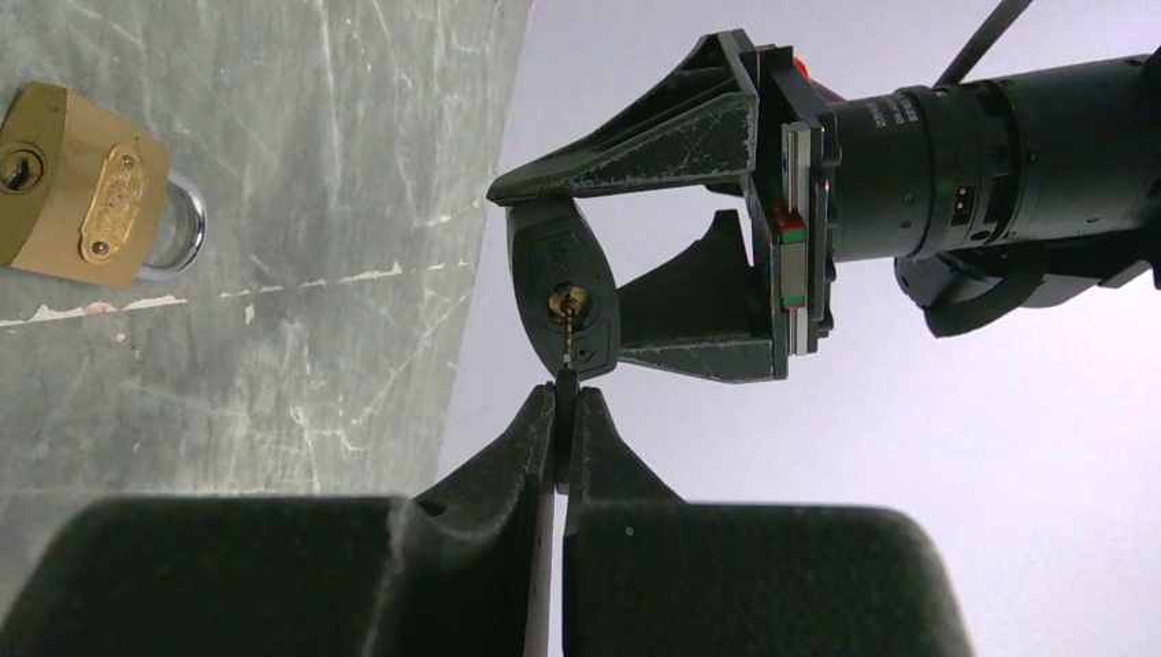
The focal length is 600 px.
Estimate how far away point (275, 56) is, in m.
0.197
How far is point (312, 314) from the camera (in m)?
0.269
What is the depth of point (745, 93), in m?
0.155
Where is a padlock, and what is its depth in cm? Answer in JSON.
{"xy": [91, 178], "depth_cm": 12.2}
